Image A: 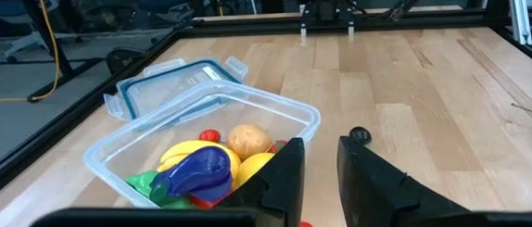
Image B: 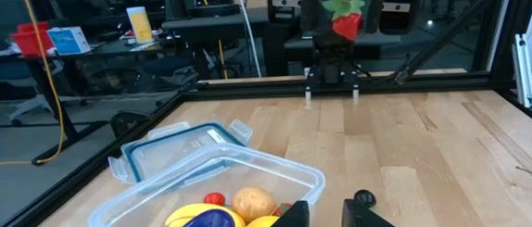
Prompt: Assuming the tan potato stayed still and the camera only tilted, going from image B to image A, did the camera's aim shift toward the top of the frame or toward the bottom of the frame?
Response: toward the bottom of the frame

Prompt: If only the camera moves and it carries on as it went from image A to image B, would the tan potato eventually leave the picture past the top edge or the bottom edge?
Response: the bottom edge

